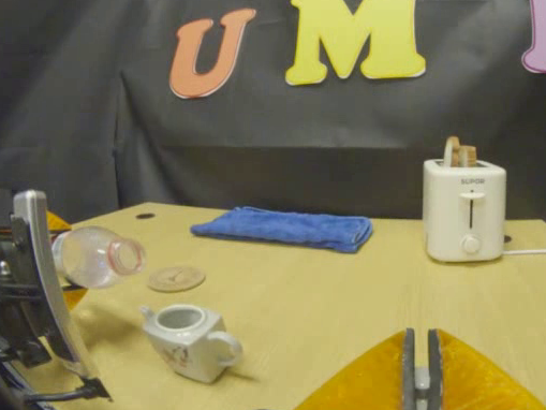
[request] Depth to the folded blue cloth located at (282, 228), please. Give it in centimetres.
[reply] 71.9 cm.
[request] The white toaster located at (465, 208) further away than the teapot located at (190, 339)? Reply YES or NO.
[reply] YES.
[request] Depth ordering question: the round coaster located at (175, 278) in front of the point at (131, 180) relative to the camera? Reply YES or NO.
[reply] YES.
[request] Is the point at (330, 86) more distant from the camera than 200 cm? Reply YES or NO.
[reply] NO.
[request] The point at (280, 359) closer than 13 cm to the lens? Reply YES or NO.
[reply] NO.
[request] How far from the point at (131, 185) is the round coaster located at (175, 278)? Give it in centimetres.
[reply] 99.3 cm.
